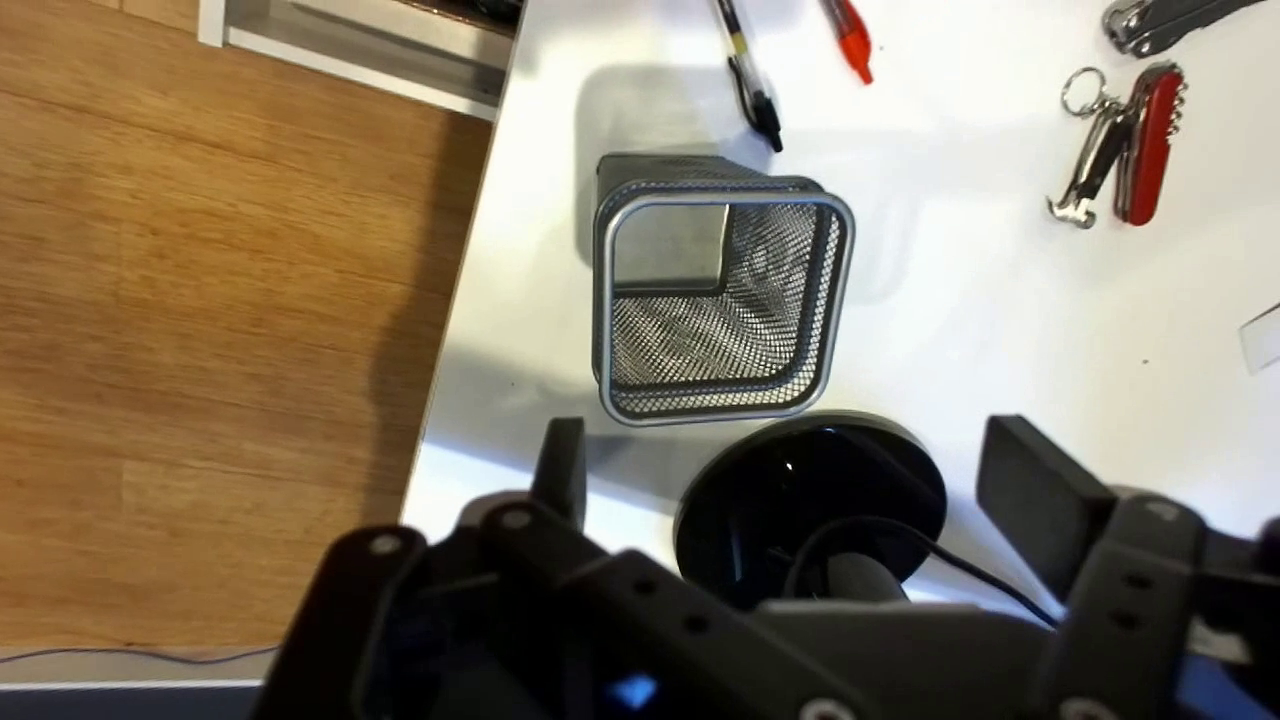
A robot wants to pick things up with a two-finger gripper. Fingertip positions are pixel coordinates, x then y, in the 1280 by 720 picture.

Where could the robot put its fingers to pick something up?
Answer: [[569, 248], [625, 261]]

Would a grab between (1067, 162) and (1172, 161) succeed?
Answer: Yes

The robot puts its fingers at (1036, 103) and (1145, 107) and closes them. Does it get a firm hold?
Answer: No

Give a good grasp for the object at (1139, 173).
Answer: [[1074, 147], [1172, 159]]

